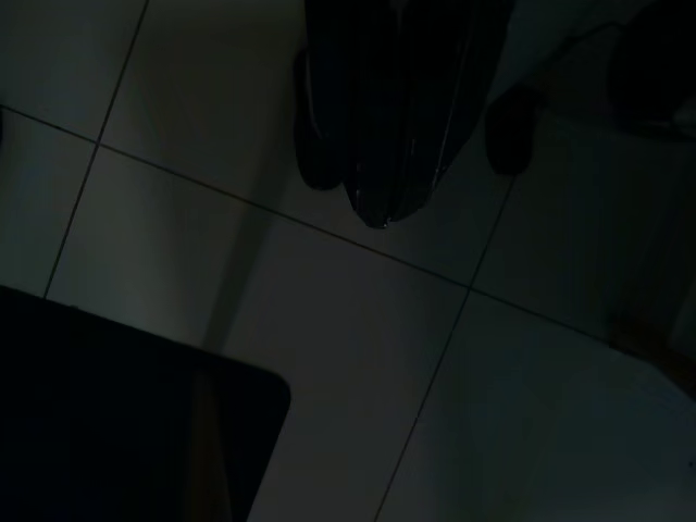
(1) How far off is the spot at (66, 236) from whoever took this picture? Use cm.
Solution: 60.0 centimeters
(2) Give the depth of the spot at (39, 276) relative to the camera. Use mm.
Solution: 609 millimeters
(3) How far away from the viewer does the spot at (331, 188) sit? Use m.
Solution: 0.617 meters
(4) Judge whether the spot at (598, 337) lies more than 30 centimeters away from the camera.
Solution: Yes
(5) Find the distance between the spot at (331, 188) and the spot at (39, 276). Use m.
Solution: 0.431 meters
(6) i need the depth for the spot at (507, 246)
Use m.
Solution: 0.654 meters
